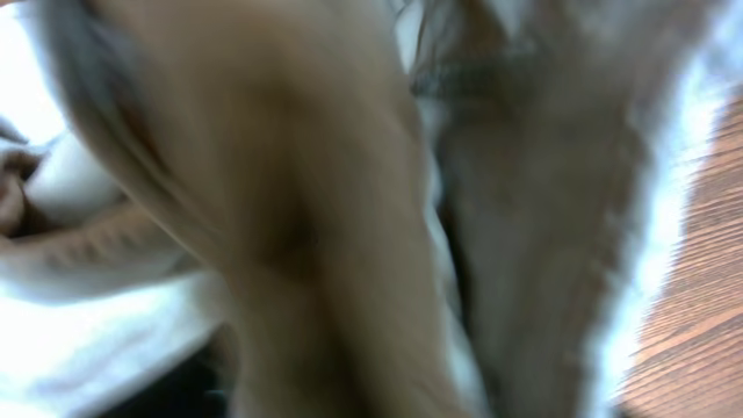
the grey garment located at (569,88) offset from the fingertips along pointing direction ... 4.7 inches.
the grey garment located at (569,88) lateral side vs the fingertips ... Right.
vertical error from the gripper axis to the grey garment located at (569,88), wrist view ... 1.8 inches up.
